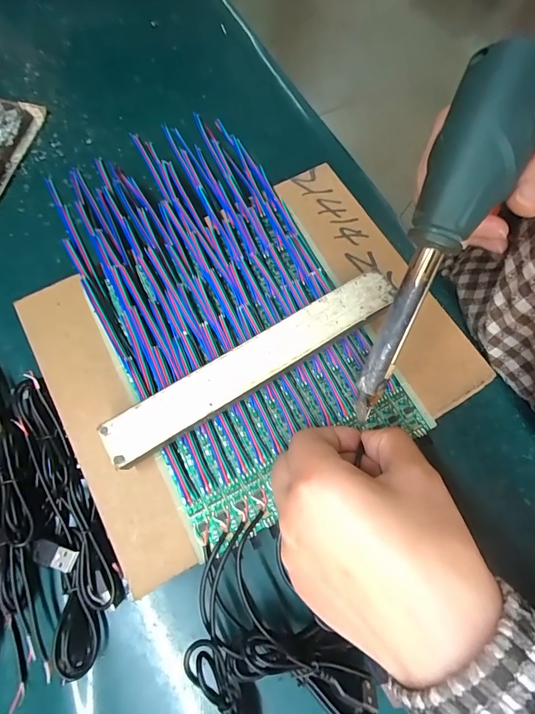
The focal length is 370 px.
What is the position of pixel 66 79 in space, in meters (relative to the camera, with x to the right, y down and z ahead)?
(-0.203, -0.279, 0.372)

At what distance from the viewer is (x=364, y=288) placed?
9.50 inches

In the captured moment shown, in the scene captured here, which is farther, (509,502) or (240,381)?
(509,502)

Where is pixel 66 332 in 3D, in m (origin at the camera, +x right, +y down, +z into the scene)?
(-0.138, -0.017, 0.253)

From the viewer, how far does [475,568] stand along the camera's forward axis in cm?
13.3

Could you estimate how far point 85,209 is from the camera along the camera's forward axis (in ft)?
0.90

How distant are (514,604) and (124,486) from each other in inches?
7.66

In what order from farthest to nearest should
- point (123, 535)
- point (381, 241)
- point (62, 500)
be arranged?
point (381, 241)
point (62, 500)
point (123, 535)

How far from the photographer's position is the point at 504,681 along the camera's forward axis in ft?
0.37

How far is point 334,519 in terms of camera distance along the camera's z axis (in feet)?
0.48

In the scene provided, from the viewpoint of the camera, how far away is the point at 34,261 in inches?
12.11

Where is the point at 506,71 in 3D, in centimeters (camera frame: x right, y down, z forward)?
(10.3, -12.3, 15.9)

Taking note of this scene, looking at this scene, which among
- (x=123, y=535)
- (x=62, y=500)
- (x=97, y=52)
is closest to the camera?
(x=123, y=535)

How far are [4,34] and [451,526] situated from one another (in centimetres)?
57.6

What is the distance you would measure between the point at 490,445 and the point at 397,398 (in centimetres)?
8.9

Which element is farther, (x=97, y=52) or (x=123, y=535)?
(x=97, y=52)

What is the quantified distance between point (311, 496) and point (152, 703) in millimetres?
176

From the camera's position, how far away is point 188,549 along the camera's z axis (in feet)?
0.69

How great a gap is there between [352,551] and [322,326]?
0.13m

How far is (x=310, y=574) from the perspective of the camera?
15.7 cm

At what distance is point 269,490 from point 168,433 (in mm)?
69

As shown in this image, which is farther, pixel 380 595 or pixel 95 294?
pixel 95 294

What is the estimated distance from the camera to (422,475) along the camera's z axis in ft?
0.56
